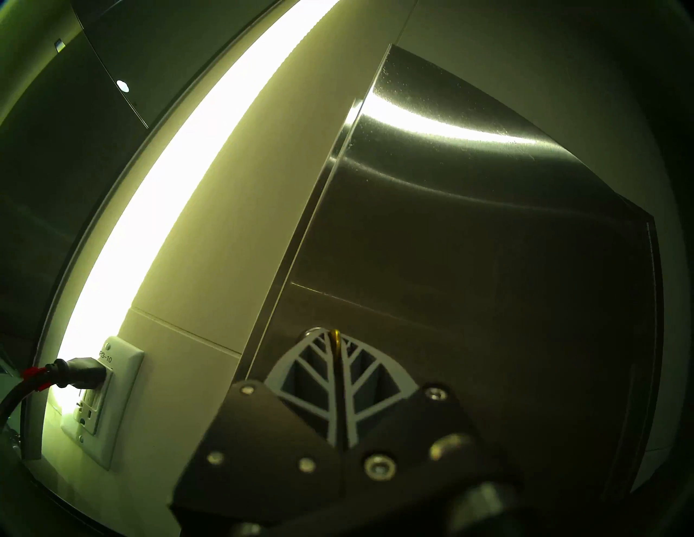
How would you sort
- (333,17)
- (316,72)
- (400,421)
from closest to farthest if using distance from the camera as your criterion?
(400,421) → (316,72) → (333,17)

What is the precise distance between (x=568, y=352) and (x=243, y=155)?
0.376m

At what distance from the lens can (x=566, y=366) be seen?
20.1 centimetres

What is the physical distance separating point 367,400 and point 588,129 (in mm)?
484

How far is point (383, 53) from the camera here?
1.119 ft

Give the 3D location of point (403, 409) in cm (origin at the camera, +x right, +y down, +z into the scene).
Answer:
(1.7, 3.9, 6.9)

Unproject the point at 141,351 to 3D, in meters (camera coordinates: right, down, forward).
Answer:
(-0.176, 0.075, 0.208)

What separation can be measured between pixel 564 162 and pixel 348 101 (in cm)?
27.5

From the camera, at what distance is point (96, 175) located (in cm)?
20.1

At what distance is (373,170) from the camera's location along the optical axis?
0.699ft

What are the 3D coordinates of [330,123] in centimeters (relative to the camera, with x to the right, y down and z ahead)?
(-1.3, -16.3, 29.2)

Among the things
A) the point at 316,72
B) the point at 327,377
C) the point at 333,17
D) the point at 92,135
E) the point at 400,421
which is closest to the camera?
the point at 400,421

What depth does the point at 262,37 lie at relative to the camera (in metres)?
0.312

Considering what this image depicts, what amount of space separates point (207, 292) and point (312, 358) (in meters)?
0.165

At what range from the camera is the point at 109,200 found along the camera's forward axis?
0.658 feet

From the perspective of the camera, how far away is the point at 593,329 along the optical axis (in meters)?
0.214

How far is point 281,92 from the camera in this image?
1.026 feet

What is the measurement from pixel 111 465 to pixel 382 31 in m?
0.643

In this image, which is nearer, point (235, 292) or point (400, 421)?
point (400, 421)

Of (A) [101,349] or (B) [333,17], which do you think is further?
(B) [333,17]

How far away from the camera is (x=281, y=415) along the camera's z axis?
6.6 centimetres

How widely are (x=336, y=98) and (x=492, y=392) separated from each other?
0.346m

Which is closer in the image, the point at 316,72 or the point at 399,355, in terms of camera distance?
the point at 399,355
